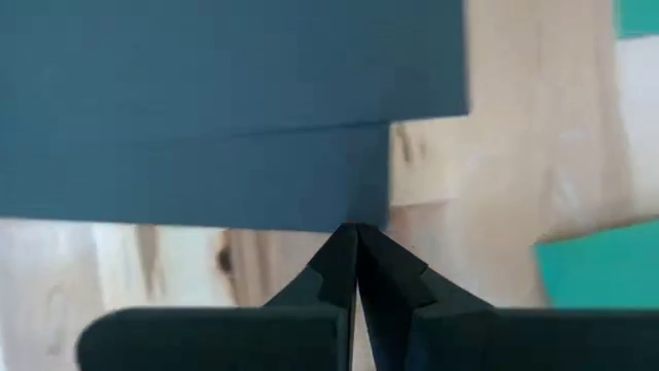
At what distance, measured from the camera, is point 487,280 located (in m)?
0.109

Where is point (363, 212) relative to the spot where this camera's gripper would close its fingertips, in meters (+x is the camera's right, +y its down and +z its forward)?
(0.002, -0.010, 0.002)

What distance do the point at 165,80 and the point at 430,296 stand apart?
4.34 inches

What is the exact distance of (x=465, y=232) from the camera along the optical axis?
0.109 meters

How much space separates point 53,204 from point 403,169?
13.0 cm

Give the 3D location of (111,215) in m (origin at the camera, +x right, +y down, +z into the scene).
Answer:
(-0.079, 0.011, 0.123)

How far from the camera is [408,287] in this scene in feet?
0.216

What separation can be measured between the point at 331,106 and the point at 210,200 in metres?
0.053

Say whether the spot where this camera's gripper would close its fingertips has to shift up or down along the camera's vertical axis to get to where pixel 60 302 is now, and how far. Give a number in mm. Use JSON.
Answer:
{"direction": "down", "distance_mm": 26}

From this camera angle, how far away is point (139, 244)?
0.122 metres

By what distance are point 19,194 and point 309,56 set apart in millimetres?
122

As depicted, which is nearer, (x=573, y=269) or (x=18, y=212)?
(x=573, y=269)

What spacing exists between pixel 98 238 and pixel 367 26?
0.401 ft

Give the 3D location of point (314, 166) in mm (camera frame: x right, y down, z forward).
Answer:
(-4, -7, 112)

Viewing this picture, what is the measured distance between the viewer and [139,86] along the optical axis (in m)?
0.119

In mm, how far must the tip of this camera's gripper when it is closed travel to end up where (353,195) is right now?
16

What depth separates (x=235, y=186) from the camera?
11.6 cm

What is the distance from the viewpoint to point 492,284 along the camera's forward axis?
0.357ft

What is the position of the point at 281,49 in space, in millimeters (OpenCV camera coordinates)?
(-15, -45, 112)

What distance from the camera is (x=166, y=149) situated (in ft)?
0.389

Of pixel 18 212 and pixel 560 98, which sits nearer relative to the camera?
pixel 560 98

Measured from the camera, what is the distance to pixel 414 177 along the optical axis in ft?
0.362

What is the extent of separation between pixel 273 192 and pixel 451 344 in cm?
8.0

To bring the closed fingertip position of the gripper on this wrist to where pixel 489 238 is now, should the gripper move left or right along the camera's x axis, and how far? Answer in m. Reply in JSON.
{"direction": "right", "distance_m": 0.042}
